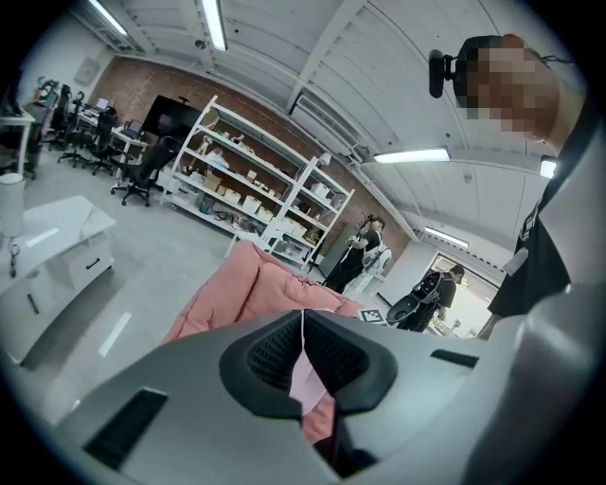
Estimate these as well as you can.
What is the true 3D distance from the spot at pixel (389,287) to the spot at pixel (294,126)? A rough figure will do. 6.3 m
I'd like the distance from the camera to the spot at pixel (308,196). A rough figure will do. 3.3 m
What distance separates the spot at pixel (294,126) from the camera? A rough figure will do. 2.8 m
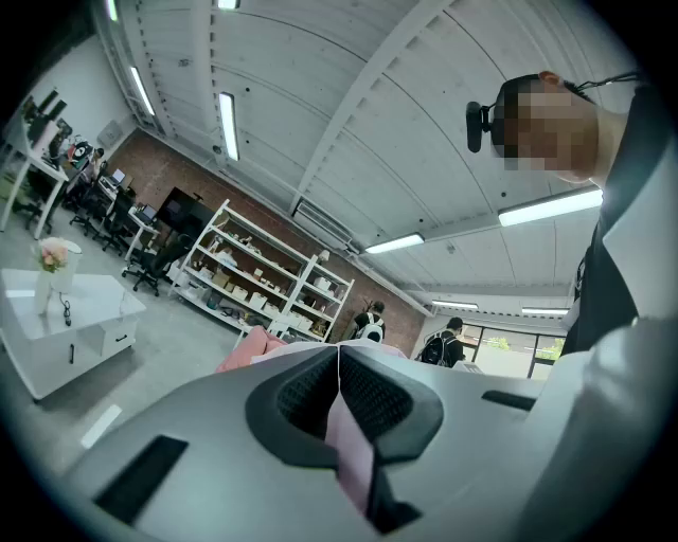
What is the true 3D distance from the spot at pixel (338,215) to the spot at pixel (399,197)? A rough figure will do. 1.6 m
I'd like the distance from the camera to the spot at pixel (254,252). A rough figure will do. 3.0 m
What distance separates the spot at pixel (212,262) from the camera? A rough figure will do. 3.1 m
